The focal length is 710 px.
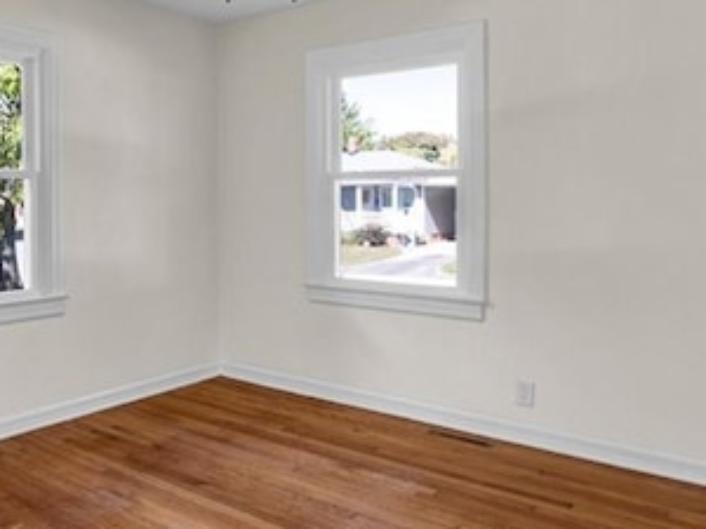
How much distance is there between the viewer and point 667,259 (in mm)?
3711

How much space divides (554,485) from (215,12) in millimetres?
3490

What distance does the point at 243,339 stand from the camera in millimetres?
5144

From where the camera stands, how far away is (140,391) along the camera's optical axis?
4569 millimetres

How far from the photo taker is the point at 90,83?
4.08 metres

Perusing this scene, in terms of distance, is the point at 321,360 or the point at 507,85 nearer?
the point at 507,85

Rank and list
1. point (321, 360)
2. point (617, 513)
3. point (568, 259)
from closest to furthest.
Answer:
point (617, 513) → point (568, 259) → point (321, 360)

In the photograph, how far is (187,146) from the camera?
4.87 m

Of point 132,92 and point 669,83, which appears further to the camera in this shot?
point 132,92

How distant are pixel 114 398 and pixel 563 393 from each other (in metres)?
2.59

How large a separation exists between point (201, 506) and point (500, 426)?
1.82 meters

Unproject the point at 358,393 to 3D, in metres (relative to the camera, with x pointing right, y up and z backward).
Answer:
(0.00, -0.80, -4.65)

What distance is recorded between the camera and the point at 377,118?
455cm

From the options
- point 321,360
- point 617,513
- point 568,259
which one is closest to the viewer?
point 617,513

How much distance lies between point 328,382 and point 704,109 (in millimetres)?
2601

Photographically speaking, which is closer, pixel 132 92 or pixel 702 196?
pixel 702 196

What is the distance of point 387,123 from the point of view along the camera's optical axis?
4514 mm

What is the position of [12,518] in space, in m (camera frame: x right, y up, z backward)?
(-1.41, -1.05, -2.82)

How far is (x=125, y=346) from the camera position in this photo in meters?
4.47

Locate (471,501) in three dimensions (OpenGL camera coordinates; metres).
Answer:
(0.48, -1.01, -3.33)

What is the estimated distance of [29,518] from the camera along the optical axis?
283 centimetres

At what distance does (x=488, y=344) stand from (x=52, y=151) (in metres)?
2.70

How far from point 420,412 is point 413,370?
24 centimetres
